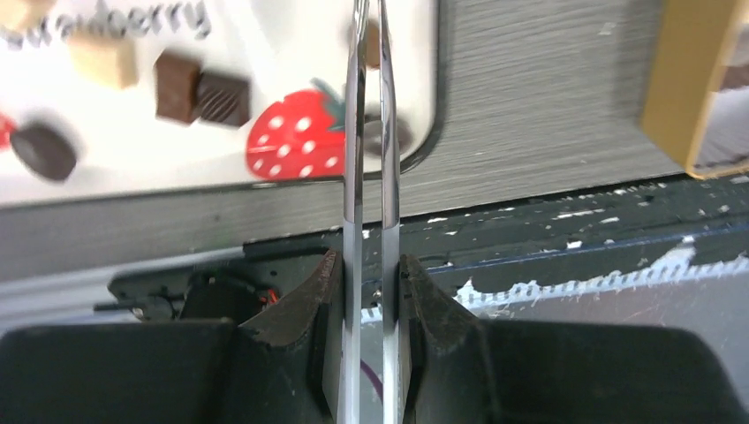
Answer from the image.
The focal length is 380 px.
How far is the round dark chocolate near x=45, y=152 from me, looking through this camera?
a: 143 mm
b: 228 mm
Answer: b
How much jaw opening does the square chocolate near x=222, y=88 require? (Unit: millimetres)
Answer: 28 mm
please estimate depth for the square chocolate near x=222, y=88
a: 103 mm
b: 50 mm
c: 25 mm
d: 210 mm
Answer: d
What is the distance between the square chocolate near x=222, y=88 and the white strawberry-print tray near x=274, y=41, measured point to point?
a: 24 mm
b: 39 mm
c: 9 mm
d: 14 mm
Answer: b
